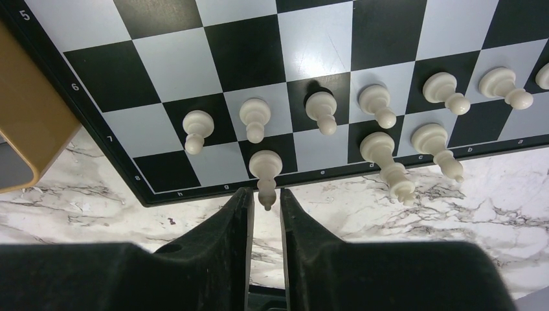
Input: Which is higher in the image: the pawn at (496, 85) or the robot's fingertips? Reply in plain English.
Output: The pawn at (496, 85) is higher in the image.
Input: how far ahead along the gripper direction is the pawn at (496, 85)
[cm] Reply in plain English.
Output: Looks like 3.5 centimetres.
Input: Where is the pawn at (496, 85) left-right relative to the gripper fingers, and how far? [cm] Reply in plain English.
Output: Roughly 11.6 centimetres right for the pawn at (496, 85).
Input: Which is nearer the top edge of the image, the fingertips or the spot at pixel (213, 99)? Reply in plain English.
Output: The spot at pixel (213, 99) is closer to the top edge than the fingertips.
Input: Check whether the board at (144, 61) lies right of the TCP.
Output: no
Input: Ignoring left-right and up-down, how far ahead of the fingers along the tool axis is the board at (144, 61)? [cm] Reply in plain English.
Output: 3.2 centimetres in the pointing direction.
